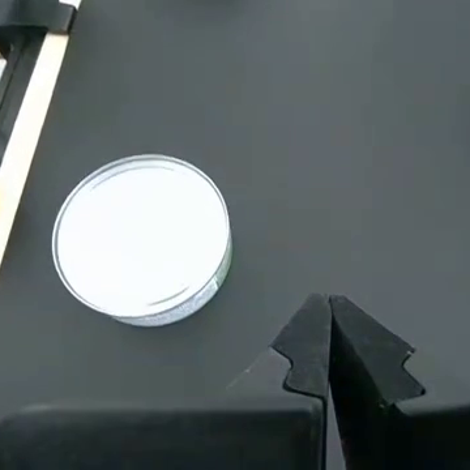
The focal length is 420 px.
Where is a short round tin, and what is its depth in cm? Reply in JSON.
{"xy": [141, 227], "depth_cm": 20.9}
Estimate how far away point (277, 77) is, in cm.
29.3
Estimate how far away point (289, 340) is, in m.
0.078
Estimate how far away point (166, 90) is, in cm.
28.4
